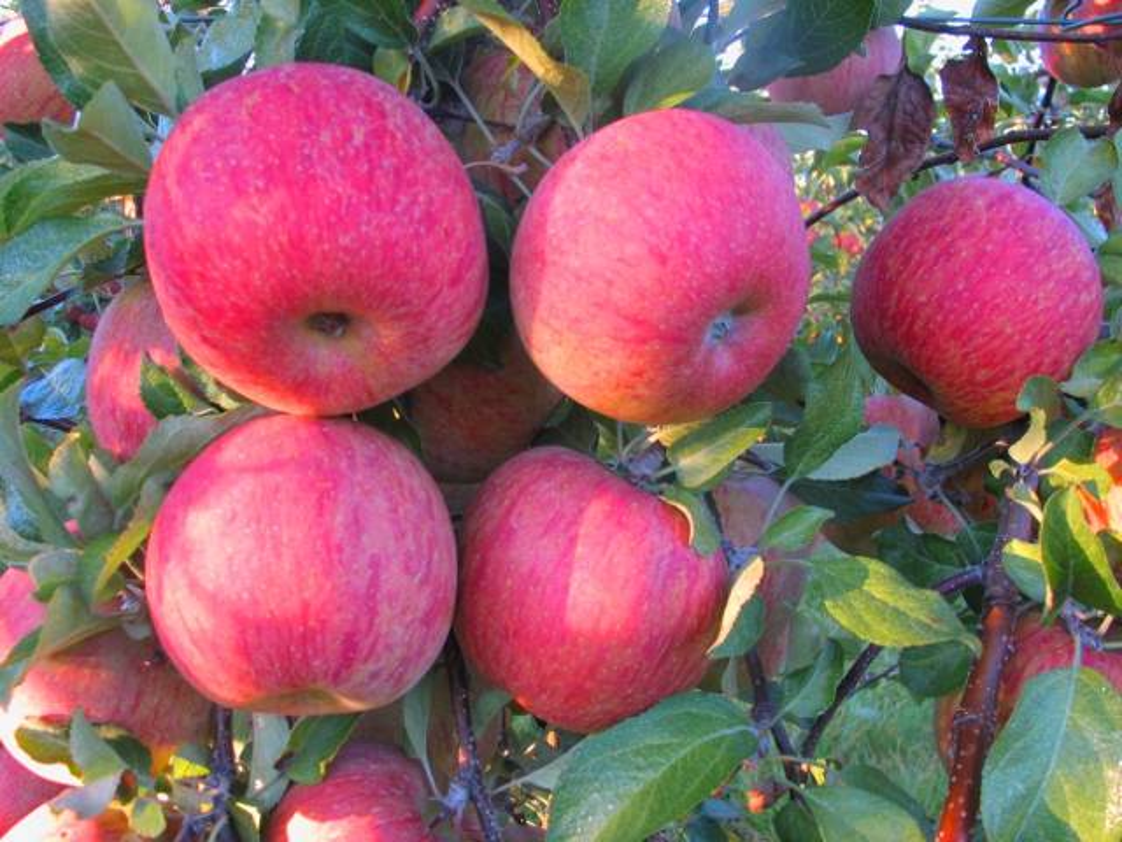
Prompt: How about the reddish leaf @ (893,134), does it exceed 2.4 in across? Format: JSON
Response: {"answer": false}

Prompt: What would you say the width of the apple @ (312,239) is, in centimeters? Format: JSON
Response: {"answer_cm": 8.6}

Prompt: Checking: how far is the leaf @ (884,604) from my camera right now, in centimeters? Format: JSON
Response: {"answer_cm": 46.2}

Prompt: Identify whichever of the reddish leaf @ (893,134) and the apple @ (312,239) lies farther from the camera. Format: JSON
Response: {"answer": "reddish leaf"}

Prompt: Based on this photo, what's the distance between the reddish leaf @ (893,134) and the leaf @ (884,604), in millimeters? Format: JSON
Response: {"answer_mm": 187}

